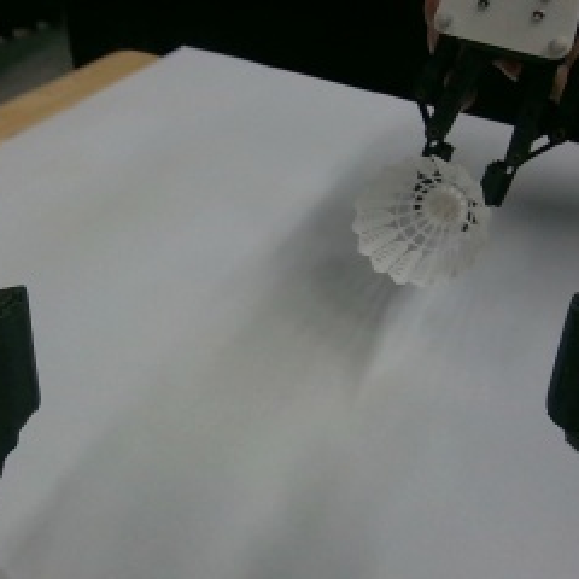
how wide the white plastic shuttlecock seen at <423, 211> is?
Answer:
Around 68 millimeters.
